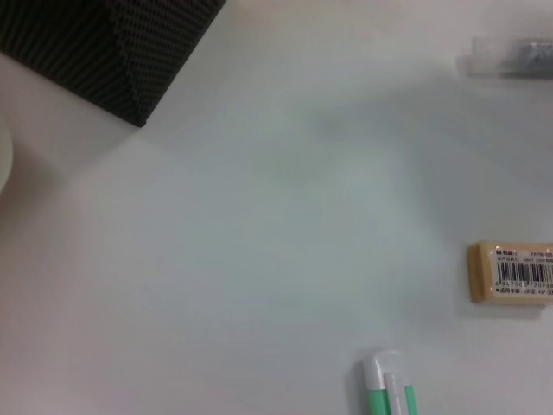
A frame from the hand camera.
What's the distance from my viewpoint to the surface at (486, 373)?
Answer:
19.5 centimetres
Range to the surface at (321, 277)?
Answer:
19.7 centimetres
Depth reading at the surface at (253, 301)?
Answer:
19.3 centimetres
